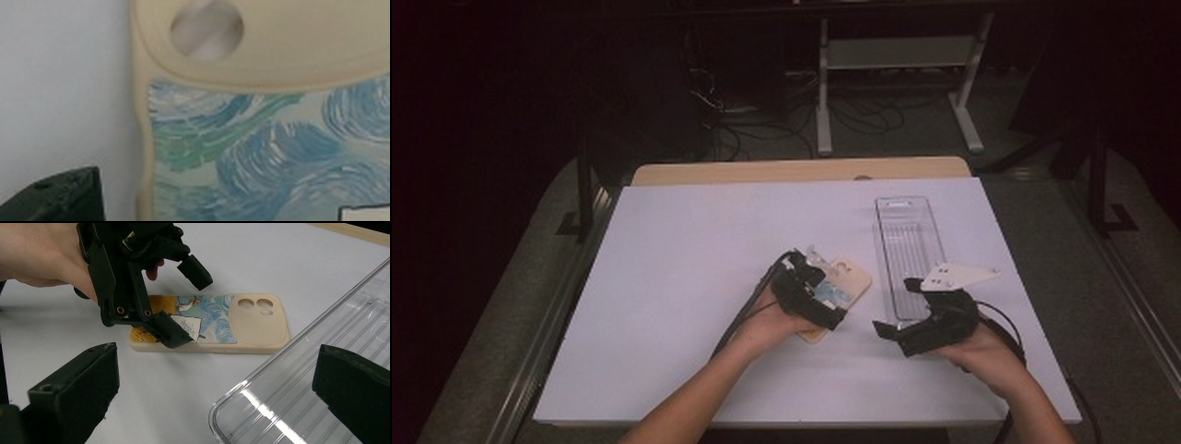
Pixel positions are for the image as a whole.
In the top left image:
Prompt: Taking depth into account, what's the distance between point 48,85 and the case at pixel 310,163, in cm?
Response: 7.4 cm.

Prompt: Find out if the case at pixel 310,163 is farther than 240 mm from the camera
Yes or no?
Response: No.

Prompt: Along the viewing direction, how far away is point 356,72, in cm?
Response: 11.2 cm.

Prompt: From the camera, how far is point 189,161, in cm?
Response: 10.8 cm.

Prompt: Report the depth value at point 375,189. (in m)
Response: 0.098 m.

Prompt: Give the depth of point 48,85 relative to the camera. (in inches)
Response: 5.4 in.

